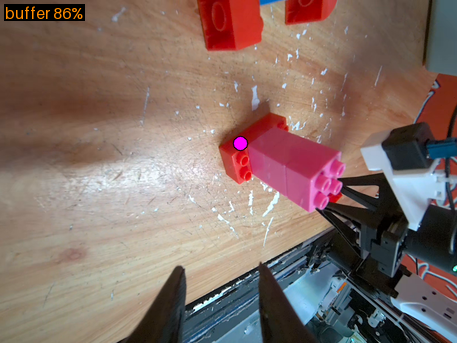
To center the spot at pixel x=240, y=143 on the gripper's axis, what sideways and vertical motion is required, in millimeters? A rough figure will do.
18 mm to the right; 32 mm up
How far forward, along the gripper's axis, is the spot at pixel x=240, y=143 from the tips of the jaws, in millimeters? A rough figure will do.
approx. 87 mm
